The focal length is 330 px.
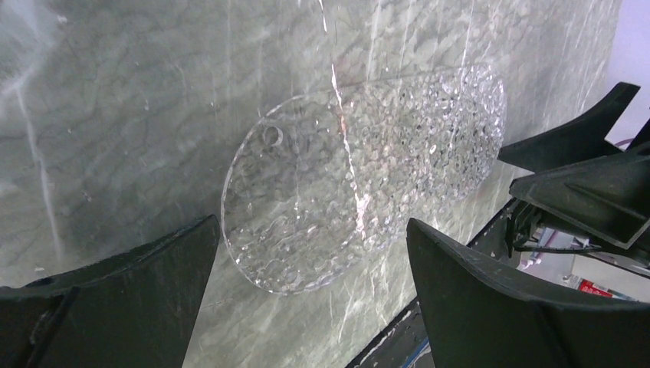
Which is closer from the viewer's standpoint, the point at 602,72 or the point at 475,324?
the point at 475,324

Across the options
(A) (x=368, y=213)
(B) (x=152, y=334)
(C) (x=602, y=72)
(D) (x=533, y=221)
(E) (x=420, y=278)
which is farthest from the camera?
(C) (x=602, y=72)

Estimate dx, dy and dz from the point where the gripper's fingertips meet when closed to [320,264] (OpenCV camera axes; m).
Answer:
(0.004, 0.032, 0.058)

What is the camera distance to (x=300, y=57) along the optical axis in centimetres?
16.1

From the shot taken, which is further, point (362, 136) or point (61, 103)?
point (362, 136)

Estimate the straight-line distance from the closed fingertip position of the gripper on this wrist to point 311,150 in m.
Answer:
0.048

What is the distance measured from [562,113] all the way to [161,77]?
20.05 inches

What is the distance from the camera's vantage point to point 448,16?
0.229 meters

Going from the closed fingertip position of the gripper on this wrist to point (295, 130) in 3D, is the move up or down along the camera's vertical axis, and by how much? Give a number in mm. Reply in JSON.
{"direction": "up", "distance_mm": 46}

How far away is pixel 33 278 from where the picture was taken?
4.50 inches

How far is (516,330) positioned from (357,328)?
0.677ft

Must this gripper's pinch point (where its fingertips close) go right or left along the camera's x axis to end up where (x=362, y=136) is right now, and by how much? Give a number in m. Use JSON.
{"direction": "right", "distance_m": 0.030}

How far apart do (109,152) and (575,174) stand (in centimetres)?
28.0

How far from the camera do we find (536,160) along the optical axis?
1.066ft

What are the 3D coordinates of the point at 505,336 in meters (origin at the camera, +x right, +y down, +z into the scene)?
(0.038, 0.031, 0.069)

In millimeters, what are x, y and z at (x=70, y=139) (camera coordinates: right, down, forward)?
(-86, -16, 111)

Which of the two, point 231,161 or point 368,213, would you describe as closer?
point 231,161

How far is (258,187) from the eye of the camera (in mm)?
164

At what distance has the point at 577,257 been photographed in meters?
0.733

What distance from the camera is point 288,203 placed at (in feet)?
0.586

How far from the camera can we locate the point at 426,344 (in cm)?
33.7

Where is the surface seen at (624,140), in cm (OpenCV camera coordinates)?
(53.4, -8.1, 58.2)

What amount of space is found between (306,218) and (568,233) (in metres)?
0.412

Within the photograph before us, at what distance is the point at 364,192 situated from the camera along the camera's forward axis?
0.712 ft

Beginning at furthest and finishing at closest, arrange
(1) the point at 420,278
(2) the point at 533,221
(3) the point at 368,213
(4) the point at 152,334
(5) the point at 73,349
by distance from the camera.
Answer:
(2) the point at 533,221 > (3) the point at 368,213 > (1) the point at 420,278 > (4) the point at 152,334 > (5) the point at 73,349

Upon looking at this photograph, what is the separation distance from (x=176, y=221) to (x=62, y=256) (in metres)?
0.040
